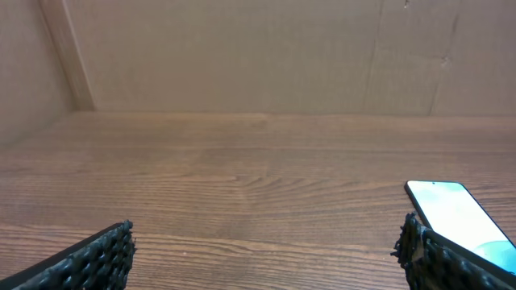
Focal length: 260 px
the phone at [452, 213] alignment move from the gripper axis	9.3 inches right, 5.6 inches down
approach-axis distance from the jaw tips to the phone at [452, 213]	7.0 inches
